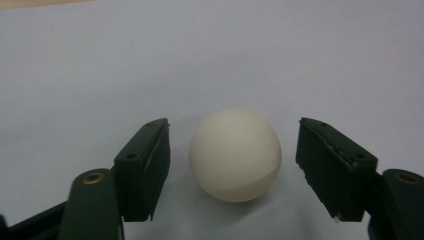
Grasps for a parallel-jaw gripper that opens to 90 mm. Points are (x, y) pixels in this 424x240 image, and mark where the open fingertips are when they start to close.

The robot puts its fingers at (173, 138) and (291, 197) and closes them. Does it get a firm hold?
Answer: Yes

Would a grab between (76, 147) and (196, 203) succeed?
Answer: No

